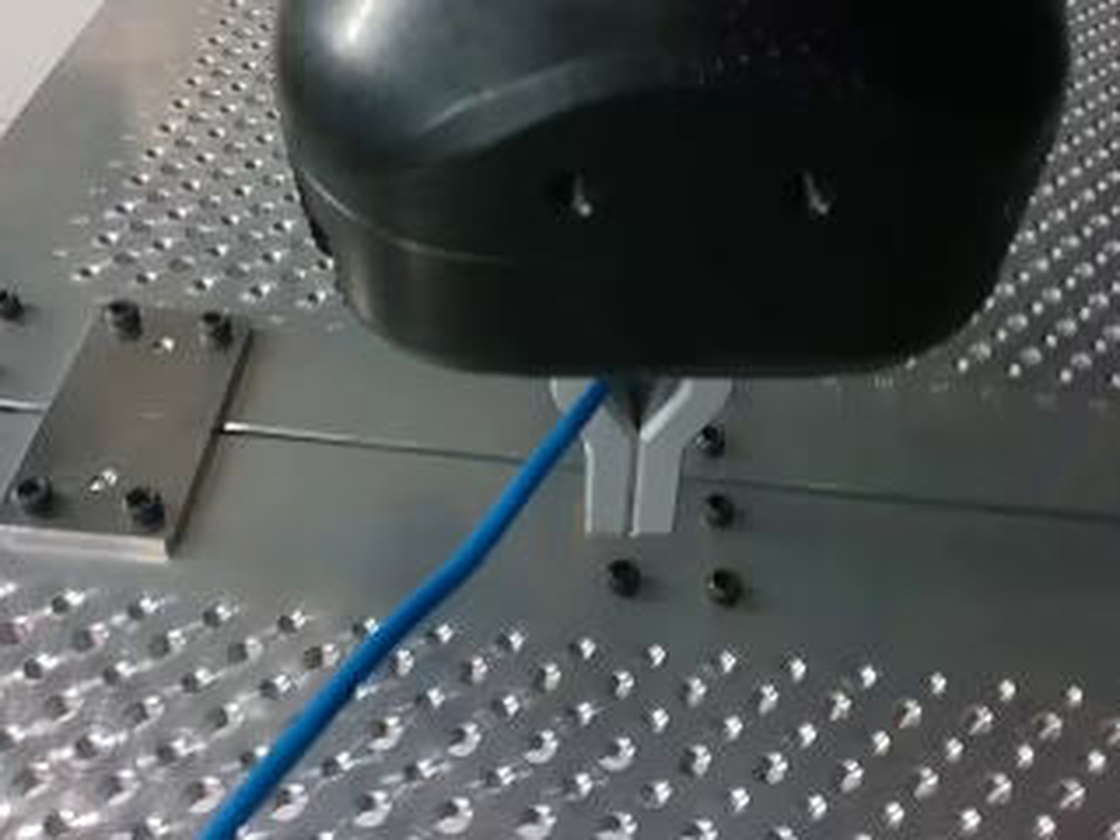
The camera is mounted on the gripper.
Let's figure out how wide the bolted plate seen at (120, 435) is. Measure in m.
0.054 m.
Find the depth of the bolted plate seen at (120, 435). Measure in m.
0.325 m.
